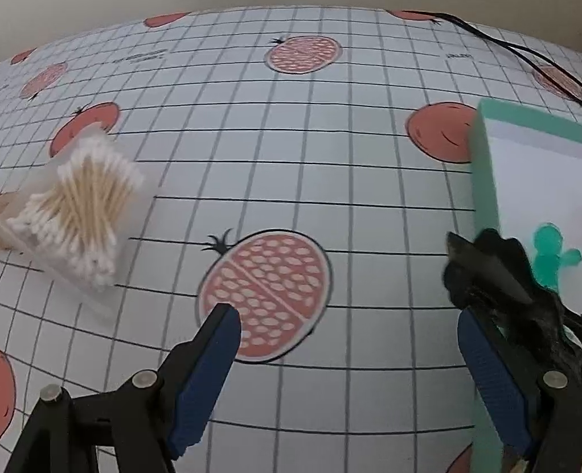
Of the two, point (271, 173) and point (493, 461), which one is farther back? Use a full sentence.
Of point (271, 173) and point (493, 461), the one farther from the camera is point (271, 173).
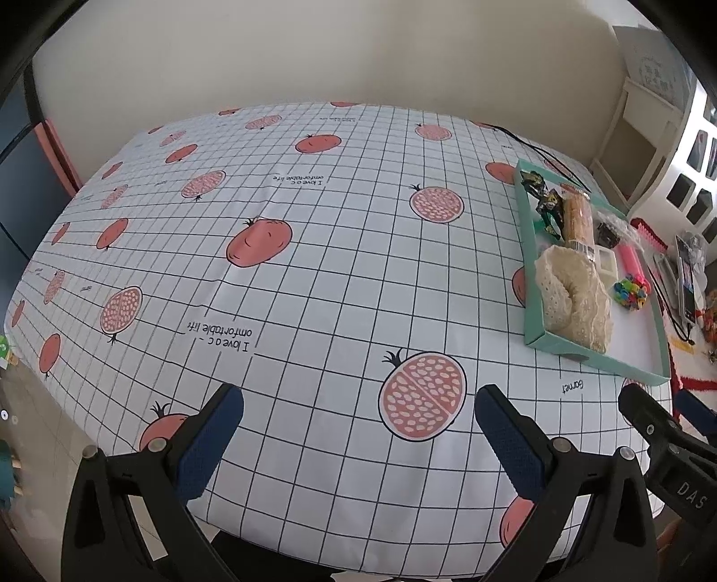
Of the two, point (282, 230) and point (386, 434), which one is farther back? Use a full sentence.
Of point (282, 230) and point (386, 434), the one farther from the camera is point (282, 230).
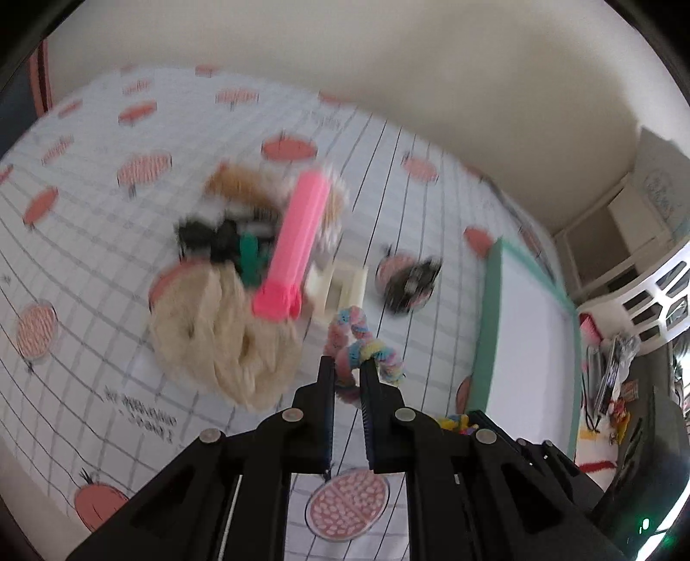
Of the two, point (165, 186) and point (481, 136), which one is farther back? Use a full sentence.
Of point (165, 186) and point (481, 136), the one farther from the camera is point (481, 136).
